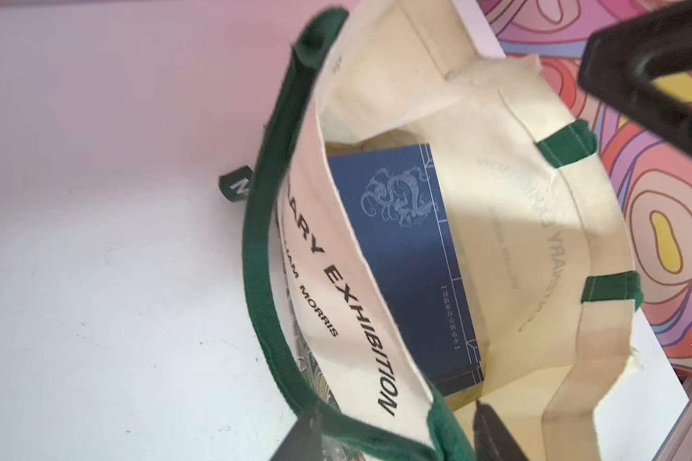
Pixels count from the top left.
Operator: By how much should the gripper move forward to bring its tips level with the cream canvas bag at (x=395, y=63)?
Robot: 19.1 cm
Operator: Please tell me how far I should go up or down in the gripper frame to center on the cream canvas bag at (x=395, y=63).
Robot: Up by 7.3 cm
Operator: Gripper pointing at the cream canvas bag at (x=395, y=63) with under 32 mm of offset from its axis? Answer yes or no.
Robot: No
